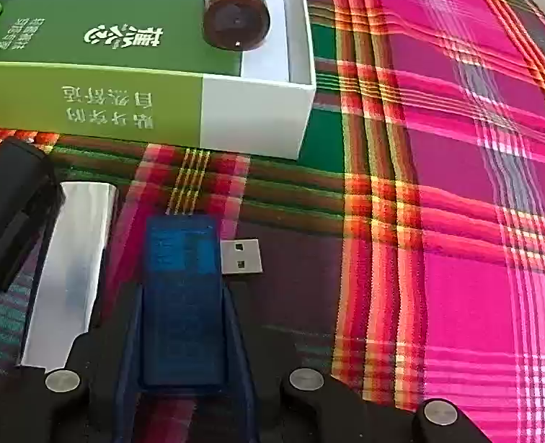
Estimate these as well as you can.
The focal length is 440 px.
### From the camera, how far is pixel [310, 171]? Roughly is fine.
7 in

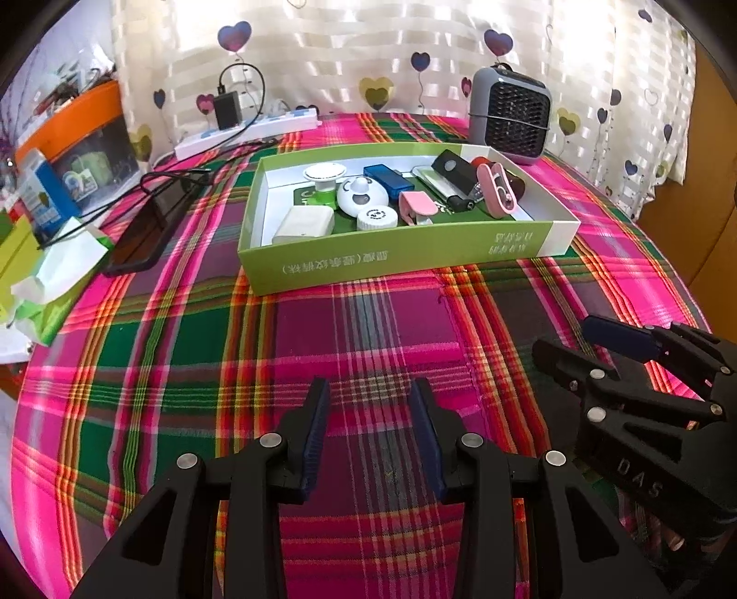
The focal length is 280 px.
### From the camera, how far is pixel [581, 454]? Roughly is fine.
3 in

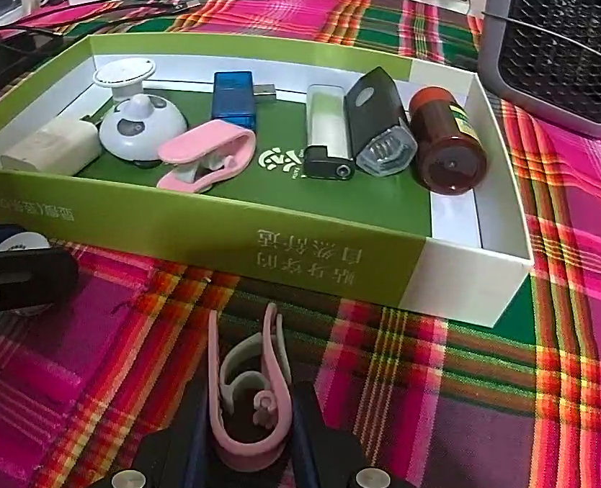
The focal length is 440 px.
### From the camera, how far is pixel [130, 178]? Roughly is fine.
7 in

